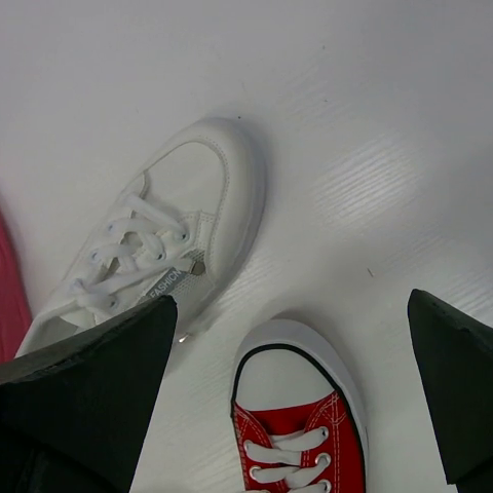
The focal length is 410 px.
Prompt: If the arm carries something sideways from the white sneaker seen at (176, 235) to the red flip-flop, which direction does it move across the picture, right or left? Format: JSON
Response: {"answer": "left"}

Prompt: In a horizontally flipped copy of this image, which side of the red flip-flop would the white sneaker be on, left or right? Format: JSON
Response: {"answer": "left"}

